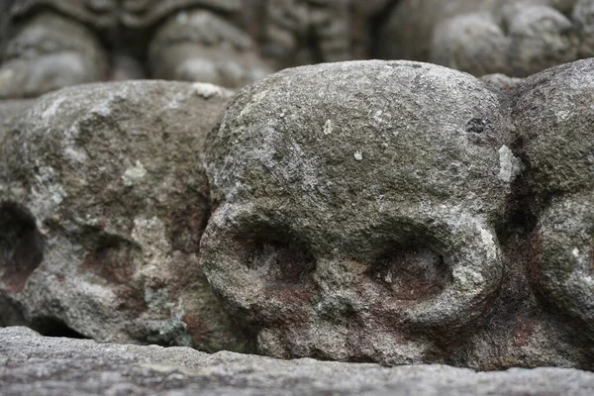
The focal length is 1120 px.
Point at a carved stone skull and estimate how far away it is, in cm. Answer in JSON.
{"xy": [358, 210], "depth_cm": 71.7}
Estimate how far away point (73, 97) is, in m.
0.844
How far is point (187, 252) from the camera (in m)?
0.818
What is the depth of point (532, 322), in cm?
71.3
